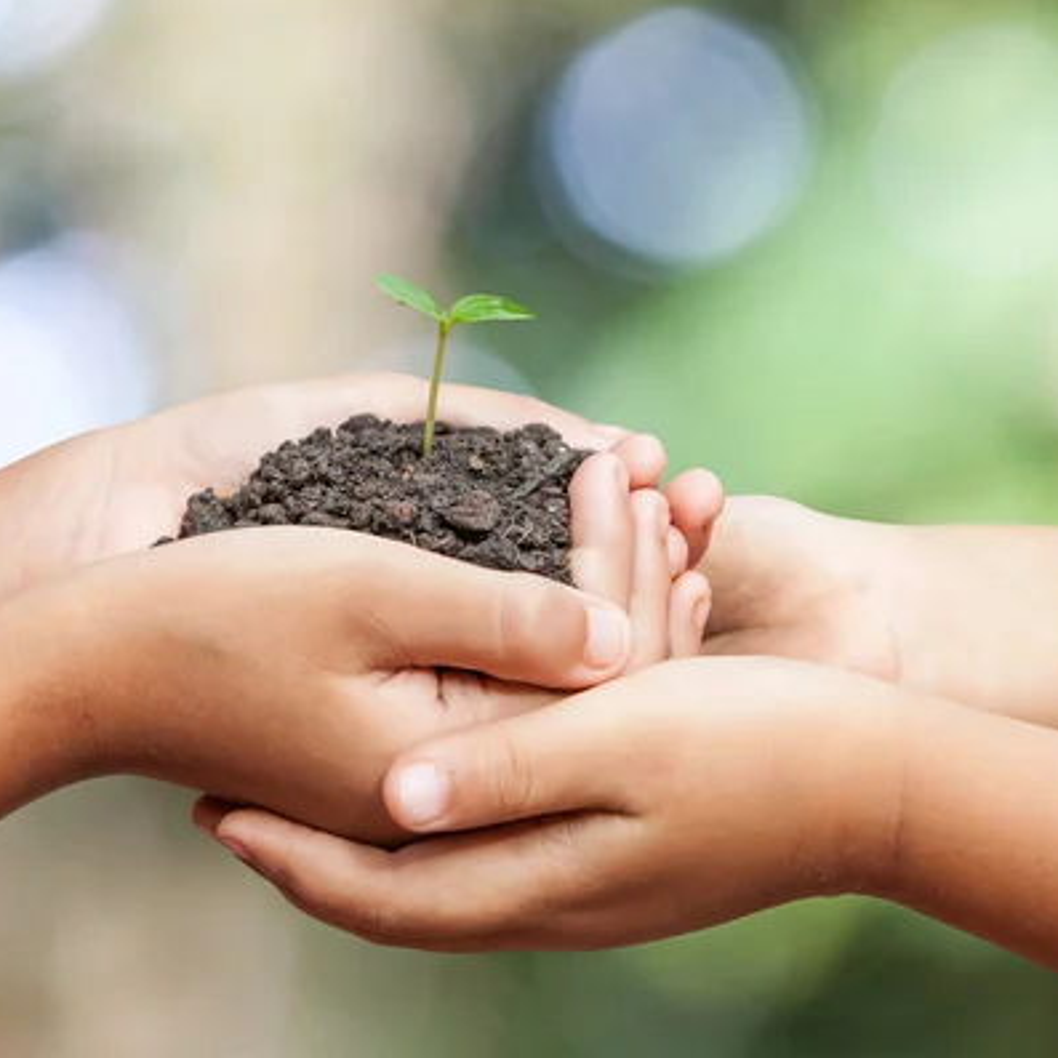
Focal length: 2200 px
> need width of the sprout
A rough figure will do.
3 centimeters
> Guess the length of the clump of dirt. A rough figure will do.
8 centimeters
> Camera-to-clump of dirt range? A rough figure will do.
48 centimeters
